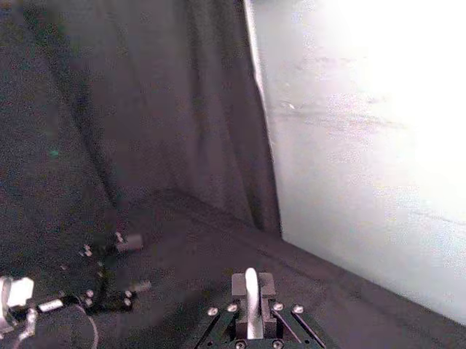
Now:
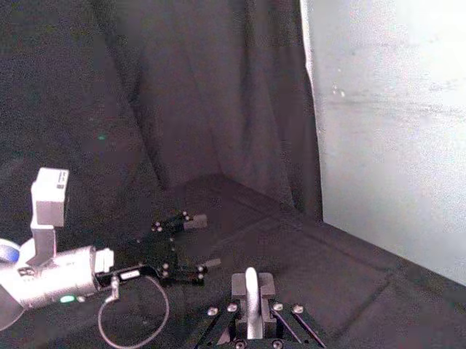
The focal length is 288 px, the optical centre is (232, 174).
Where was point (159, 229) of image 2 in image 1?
[89, 253]
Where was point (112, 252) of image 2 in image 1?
[32, 282]
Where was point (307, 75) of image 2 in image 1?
[257, 87]
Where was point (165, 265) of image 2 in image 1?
[90, 293]
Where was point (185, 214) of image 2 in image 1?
[118, 235]
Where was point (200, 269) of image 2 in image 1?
[128, 294]
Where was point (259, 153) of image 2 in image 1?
[214, 165]
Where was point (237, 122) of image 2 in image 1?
[190, 135]
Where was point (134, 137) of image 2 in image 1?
[79, 153]
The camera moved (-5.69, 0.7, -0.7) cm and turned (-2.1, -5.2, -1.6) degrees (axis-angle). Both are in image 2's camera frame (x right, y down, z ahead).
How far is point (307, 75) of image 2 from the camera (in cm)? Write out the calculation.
In image 1: (257, 87)
Lens distortion: small
Without the rotation = (257, 87) rotated by (2.1, 5.2, 1.6) degrees = (287, 75)
Shift in x = 287 - 307 = -20 px
Pixels from centre = 287 - 232 = 55 px
Depth = (focal length × move right - pixels from centre × move ahead) / shift = (288 × (-5.69) - 55 × (-0.7)) / (-20) = (-1638.72 - (-38.5)) / (-20) = -1600.22 / (-20) = 80.0 cm
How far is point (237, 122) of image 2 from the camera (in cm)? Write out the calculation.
In image 1: (190, 135)
Lens distortion: small
Without the rotation = (190, 135) rotated by (2.1, 5.2, 1.6) degrees = (217, 124)
Shift in x = 217 - 237 = -20 px
Pixels from centre = 217 - 232 = -15 px
Depth = (focal length × move right - pixels from centre × move ahead) / shift = (288 × (-5.69) - (-15) × (-0.7)) / (-20) = (-1638.72 - 10.5) / (-20) = -1649.22 / (-20) = 82.5 cm
